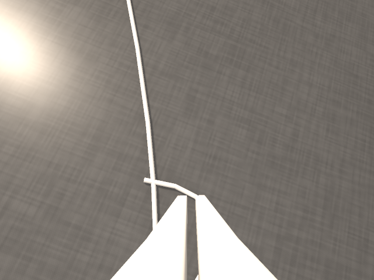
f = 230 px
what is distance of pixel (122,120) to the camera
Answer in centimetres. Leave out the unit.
15.3
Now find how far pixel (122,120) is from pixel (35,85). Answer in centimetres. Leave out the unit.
6.1
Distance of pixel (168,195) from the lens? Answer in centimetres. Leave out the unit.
14.4
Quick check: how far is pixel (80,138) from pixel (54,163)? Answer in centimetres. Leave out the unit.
2.1
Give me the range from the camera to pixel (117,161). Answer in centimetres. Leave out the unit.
14.5
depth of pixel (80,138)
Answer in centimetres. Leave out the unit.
14.6
